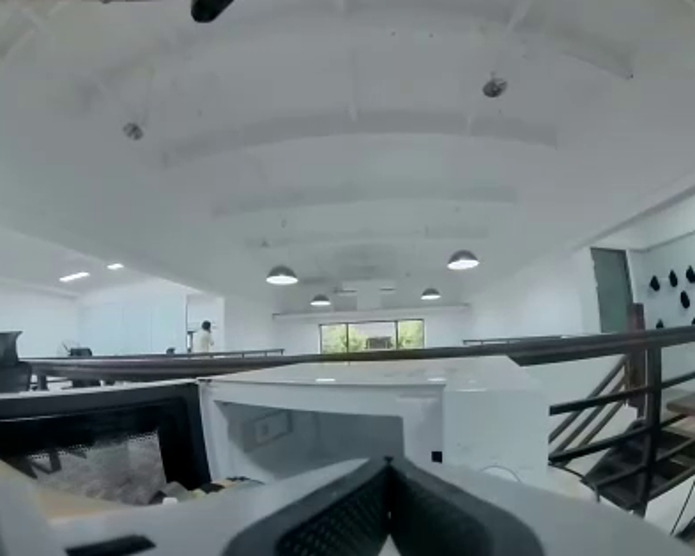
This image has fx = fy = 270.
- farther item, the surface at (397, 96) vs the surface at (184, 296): surface at (184, 296)
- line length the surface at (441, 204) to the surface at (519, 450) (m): 4.79
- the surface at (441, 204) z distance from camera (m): 4.48
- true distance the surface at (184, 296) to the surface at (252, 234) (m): 2.13
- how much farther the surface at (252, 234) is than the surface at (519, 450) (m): 5.20
